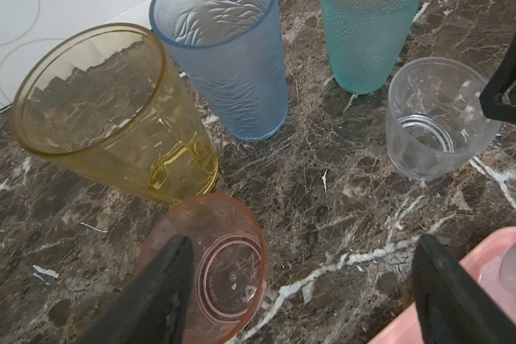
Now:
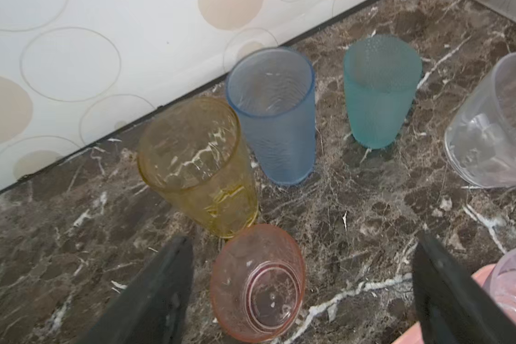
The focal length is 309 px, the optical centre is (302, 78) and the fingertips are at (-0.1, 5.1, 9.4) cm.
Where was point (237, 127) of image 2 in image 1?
[164, 62]
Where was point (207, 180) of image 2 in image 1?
[119, 133]
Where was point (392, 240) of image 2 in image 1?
[382, 202]
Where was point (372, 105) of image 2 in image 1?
[358, 40]
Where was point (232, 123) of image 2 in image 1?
[161, 57]
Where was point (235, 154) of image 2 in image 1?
[157, 96]
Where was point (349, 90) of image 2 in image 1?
[328, 18]
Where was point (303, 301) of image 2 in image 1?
[270, 281]
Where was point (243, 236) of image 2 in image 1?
[191, 206]
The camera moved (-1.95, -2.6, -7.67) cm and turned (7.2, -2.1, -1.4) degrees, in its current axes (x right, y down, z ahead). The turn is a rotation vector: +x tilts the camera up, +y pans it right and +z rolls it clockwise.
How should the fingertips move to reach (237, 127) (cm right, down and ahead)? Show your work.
In image 1: (164, 62)
Lens distortion: small
Without the rotation = (164, 62) rotated by (-7.2, 2.1, 1.4) degrees = (177, 98)
Disparity in x = 177 − 237 = -60 px
Pixels from centre = 177 − 302 = -125 px
Depth = (focal length × move right − pixels from centre × move ahead) / disparity = (309 × (-1.95) − (-125) × (-7.67)) / (-60) = (-602.55 − 958.75) / (-60) = -1561.3 / (-60) = 26.0 cm
Right of the camera ≈ -5.4 cm
Down from the camera ≈ 3.9 cm
From the fingertips = (right, down, depth) − fingertips = (-5.4, 3.9, 26.0) − (-0.1, 5.1, 9.4) = (-5.3, -1.2, 16.6) cm
If I closed now, would that point be between the fingertips? no
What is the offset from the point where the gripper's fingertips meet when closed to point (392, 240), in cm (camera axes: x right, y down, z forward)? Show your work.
In image 1: (382, 202)
Lens distortion: small, but non-square pixels can throw off triangulation
Depth by eye ≈ 31.6 cm
Right of the camera ≈ 9.2 cm
Down from the camera ≈ 15.5 cm
From the fingertips = (right, down, depth) − fingertips = (9.2, 15.5, 31.6) − (-0.1, 5.1, 9.4) = (9.3, 10.4, 22.2) cm
If I closed now, would that point be between the fingertips? no
